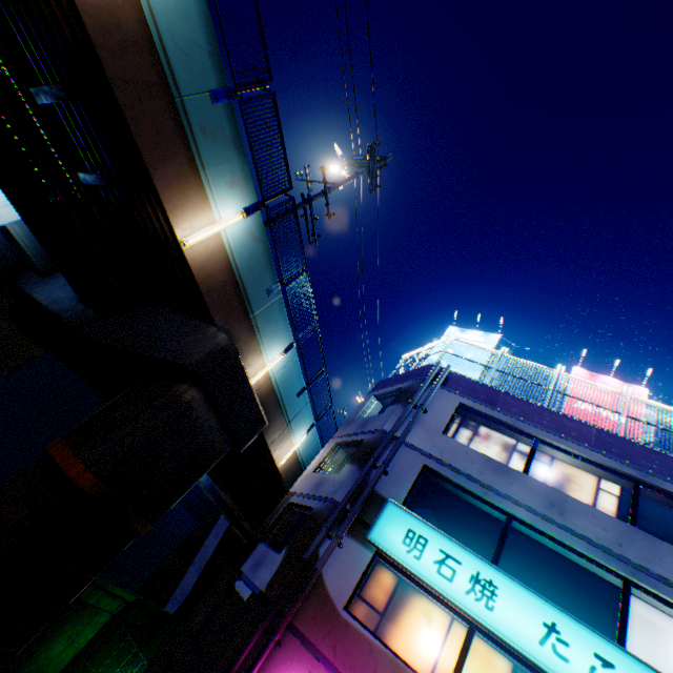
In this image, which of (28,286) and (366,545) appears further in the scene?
(28,286)

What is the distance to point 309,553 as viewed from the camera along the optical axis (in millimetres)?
9141

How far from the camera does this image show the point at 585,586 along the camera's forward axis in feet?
28.8

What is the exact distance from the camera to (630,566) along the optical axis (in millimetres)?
8469

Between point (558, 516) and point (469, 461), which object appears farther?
point (469, 461)

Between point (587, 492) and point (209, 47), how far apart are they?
15476 mm

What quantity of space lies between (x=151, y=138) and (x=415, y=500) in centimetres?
1193

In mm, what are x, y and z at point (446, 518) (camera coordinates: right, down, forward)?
(3386, 5621, 10367)

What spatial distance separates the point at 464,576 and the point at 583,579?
10.7 ft

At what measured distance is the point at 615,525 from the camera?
9.18m

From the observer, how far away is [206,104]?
24.1ft

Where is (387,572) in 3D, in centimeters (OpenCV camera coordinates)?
(143, 663, 945)

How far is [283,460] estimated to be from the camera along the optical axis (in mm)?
14664

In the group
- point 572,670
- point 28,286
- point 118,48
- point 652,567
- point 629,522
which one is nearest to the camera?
point 118,48

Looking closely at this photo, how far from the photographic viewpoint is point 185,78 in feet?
22.5

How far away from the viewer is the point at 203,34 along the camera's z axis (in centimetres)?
686

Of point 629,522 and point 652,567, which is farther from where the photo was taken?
point 629,522

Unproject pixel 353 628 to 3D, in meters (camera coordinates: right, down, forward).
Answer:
(0.42, 7.07, 8.15)

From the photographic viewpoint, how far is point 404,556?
29.8 feet

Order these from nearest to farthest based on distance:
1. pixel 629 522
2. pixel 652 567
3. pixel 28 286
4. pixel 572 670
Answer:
1. pixel 572 670
2. pixel 652 567
3. pixel 629 522
4. pixel 28 286

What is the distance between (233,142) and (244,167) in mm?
605

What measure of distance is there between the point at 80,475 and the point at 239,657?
17.9ft

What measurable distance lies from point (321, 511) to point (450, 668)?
4673 mm
